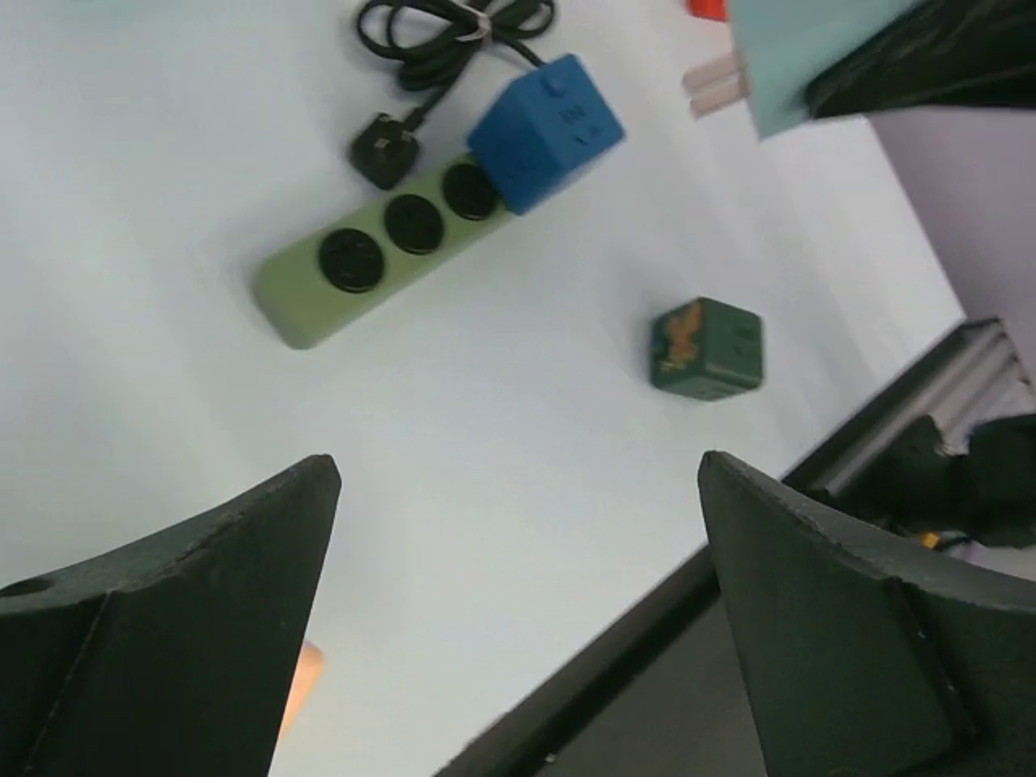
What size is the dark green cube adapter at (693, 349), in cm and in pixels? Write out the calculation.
True size ≈ 7.5 cm
Edges: (653, 349), (763, 349)
Apparent size = 763 - 653 = 110 px
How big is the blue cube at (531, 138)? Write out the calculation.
True size ≈ 8.0 cm
Edges: (485, 170), (599, 93)
Apparent size = √((599 - 485)² + (170 - 93)²) = 138 px
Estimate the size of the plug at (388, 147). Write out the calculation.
True size ≈ 3.8 cm
Edges: (362, 174), (407, 129)
Apparent size = √((407 - 362)² + (174 - 129)²) = 64 px
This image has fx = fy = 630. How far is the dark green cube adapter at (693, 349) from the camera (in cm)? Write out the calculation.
Depth = focal length · true size / apparent size = 630 · 7.5 / 110 = 43.0 cm
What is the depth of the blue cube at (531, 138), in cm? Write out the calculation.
Depth = focal length · true size / apparent size = 630 · 8.0 / 138 = 36.5 cm
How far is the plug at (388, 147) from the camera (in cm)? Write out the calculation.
Depth = focal length · true size / apparent size = 630 · 3.8 / 64 = 37.4 cm
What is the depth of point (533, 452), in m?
0.403
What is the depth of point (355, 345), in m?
0.364
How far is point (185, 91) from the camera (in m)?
0.348
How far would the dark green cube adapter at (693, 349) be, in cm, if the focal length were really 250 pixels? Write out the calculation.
Depth = focal length · true size / apparent size = 250 · 7.5 / 110 = 17.0 cm
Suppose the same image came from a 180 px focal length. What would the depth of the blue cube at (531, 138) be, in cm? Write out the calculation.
Depth = focal length · true size / apparent size = 180 · 8.0 / 138 = 10.4 cm
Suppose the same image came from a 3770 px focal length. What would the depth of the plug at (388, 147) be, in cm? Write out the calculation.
Depth = focal length · true size / apparent size = 3770 · 3.8 / 64 = 223.8 cm
